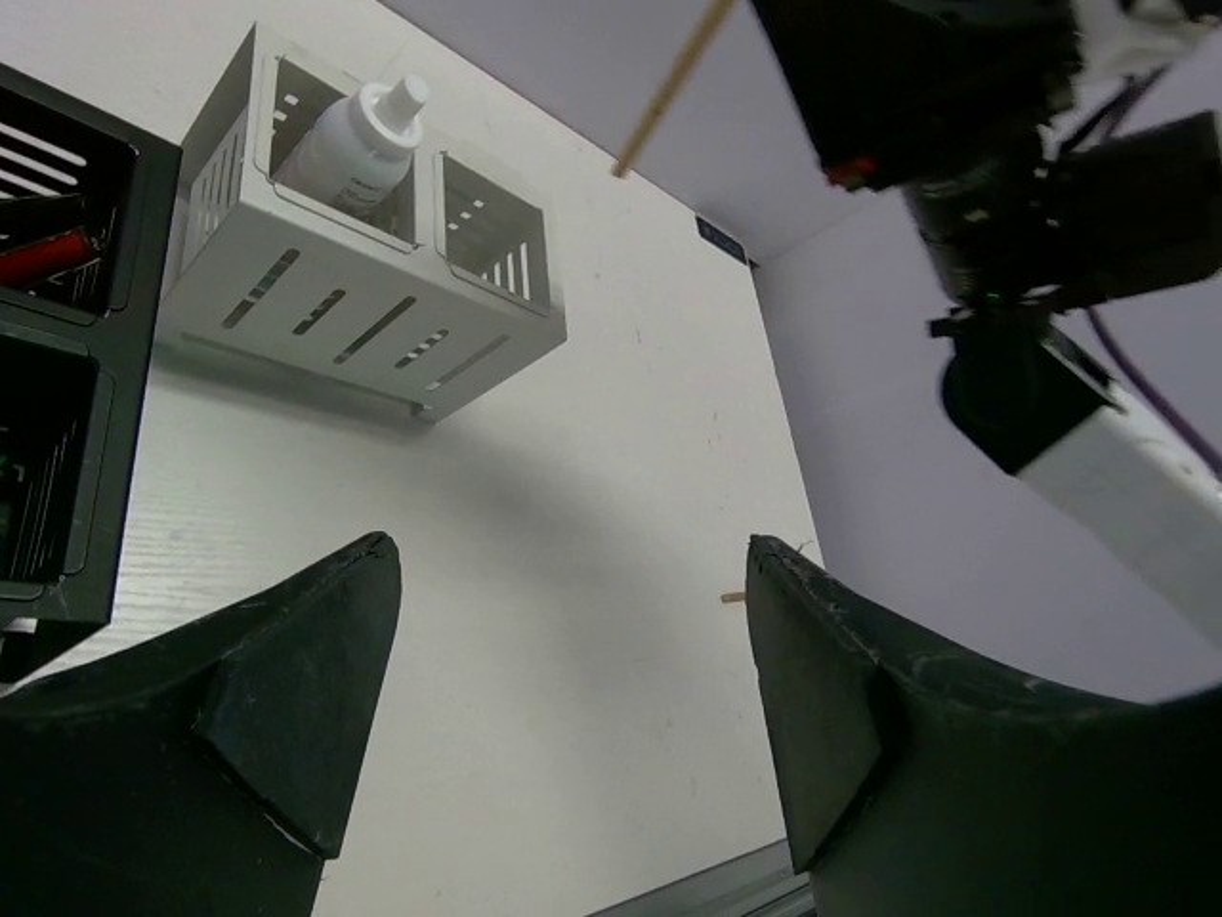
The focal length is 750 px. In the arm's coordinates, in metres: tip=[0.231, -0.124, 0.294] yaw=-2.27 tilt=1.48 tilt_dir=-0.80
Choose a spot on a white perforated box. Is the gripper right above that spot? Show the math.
White perforated box: pixel (417, 304)
Where the gripper would land: (94, 743)
Error right in the image ≈ 0.049 m
Error up in the image ≈ 0.210 m
Image right, in the arm's axes = (cos(yaw), sin(yaw)) = (cos(-2.27), sin(-2.27)) = (-0.644, -0.765)
Image up, in the arm's axes = (-sin(yaw), cos(yaw)) = (0.765, -0.644)
Move = error right × image right + error up × image up = 0.049 × (-0.644, -0.765) + 0.210 × (0.765, -0.644) = (0.129, -0.173) m
Goal = tip + move = (0.231, -0.124) + (0.129, -0.173) = (0.360, -0.297) m
Distance to move = √(0.129² + (-0.173)²) = 0.216 m
Lined up (within 0.02 m)? 0.216 ≥ 0.02, so no
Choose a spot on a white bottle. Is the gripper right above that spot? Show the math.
White bottle: pixel (354, 157)
Where the gripper would land: (94, 743)
Error right in the image ≈ -0.015 m, after correcting for the viewing angle (in raw pixels, the point is right of the landing spot)
Error up in the image ≈ 0.233 m
Image right, in the arm's axes = (cos(yaw), sin(yaw)) = (cos(-2.27), sin(-2.27)) = (-0.644, -0.765)
Image up, in the arm's axes = (-sin(yaw), cos(yaw)) = (0.765, -0.644)
Move = error right × image right + error up × image up = -0.015 × (-0.644, -0.765) + 0.233 × (0.765, -0.644) = (0.188, -0.139) m
Goal = tip + move = (0.231, -0.124) + (0.188, -0.139) = (0.419, -0.263) m
Distance to move = √(0.188² + (-0.139)²) = 0.234 m
Lined up (within 0.02 m)? 0.234 ≥ 0.02, so no
